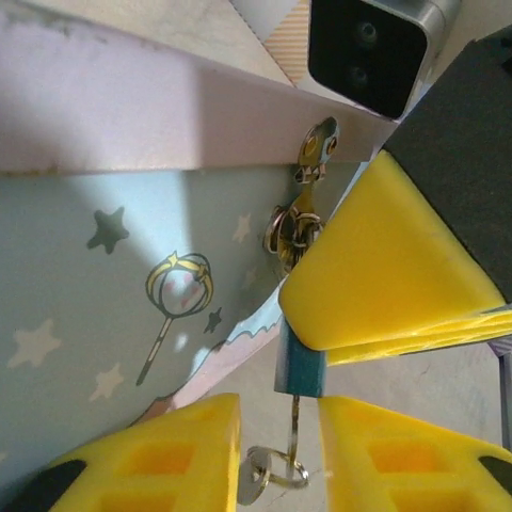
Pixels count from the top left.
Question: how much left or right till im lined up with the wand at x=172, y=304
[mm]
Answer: 20 mm to the left

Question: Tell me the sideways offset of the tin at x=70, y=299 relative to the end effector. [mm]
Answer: 28 mm to the left

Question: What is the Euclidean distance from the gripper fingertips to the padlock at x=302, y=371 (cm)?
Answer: 1.3 cm

